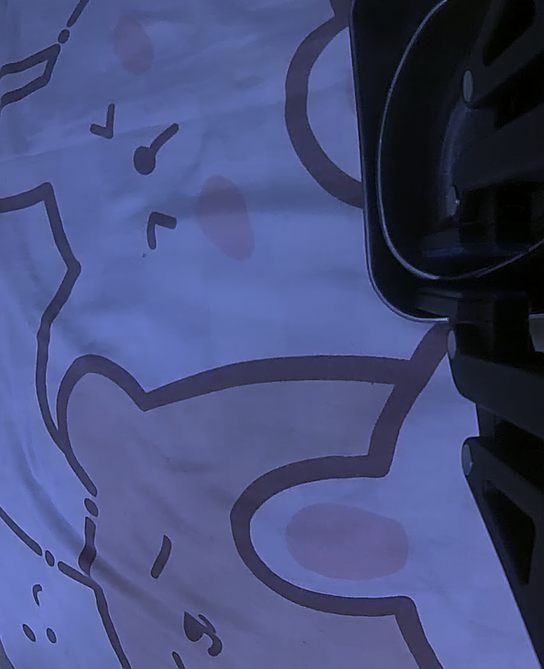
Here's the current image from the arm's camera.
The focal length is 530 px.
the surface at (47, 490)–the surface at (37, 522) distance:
3.9 cm.
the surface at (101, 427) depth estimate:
32.1 cm.
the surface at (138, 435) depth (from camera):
30.5 cm.
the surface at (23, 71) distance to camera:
35.7 cm.
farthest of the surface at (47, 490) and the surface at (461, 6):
The surface at (47, 490).
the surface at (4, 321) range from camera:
37.2 cm.
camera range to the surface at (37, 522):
37.5 cm.
